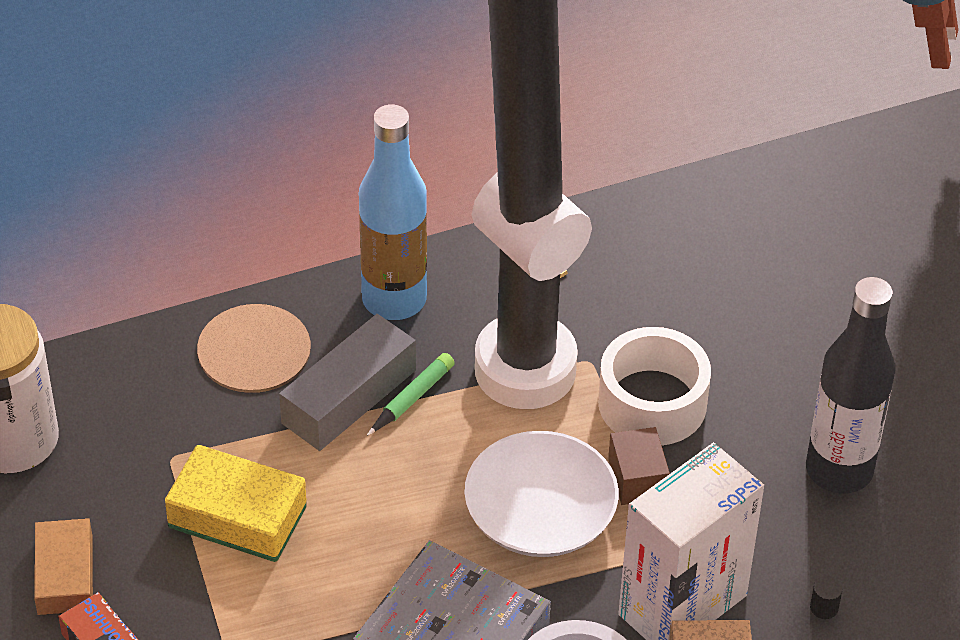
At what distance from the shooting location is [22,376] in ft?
7.113

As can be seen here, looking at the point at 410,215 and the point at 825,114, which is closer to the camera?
the point at 410,215

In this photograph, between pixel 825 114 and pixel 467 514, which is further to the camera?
pixel 825 114

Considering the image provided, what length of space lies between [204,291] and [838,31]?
1064 millimetres

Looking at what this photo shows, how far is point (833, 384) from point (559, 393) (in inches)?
10.51

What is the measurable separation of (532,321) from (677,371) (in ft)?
0.535

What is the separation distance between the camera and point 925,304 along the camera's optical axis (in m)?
2.399

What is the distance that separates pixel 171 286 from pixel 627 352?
1.367 meters

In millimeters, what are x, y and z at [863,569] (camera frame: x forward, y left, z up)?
(2200, -325, -212)

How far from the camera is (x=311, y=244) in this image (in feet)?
11.846

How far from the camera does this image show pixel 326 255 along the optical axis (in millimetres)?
3598

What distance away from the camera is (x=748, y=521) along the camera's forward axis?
2.086 metres

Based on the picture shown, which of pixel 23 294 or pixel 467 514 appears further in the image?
pixel 23 294

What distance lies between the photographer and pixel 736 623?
6.876ft

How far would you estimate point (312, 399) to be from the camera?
7.407ft

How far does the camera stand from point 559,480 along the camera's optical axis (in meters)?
2.250

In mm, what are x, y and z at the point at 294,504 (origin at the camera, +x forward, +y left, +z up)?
(2194, 157, -156)
